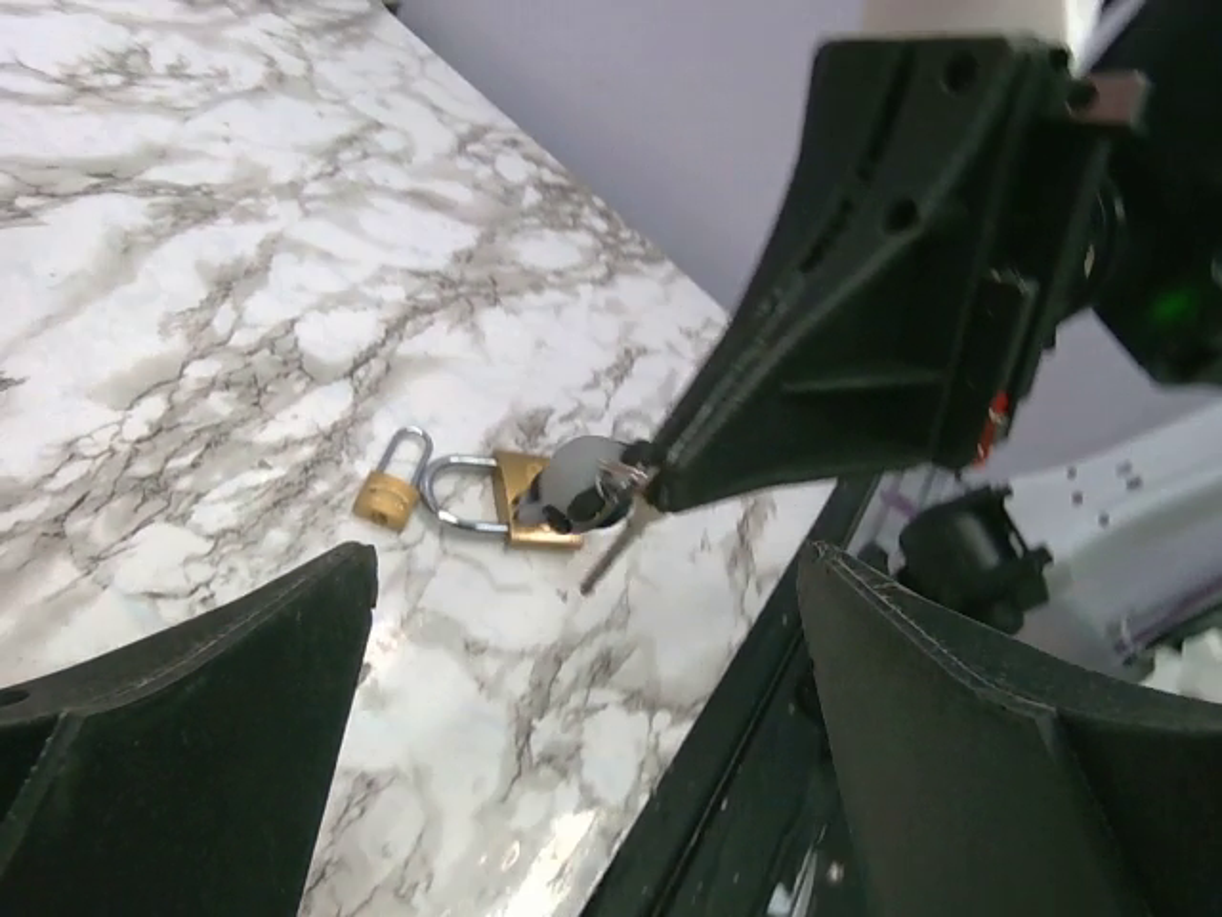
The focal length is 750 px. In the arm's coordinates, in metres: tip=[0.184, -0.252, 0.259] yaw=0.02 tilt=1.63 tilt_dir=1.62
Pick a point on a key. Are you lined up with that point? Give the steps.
Key: at (589, 482)
Spot straight below the gripper: (327, 879)
Error right in the image ≈ 0.004 m
Error up in the image ≈ 0.030 m
Image right, in the arm's axes = (cos(yaw), sin(yaw)) = (cos(0.02), sin(0.02)) = (1.000, 0.020)
Image up, in the arm's axes = (-sin(yaw), cos(yaw)) = (-0.020, 1.000)
Move = error right · image right + error up · image up = 0.004 · (1.000, 0.020) + 0.030 · (-0.020, 1.000) = (0.003, 0.030) m
Target = tip + move = (0.184, -0.252) + (0.003, 0.030) = (0.187, -0.222) m
Distance to move = √(0.003² + 0.030²) = 0.030 m
Lined up (within 0.02 m)? 0.030 ≥ 0.02, so no
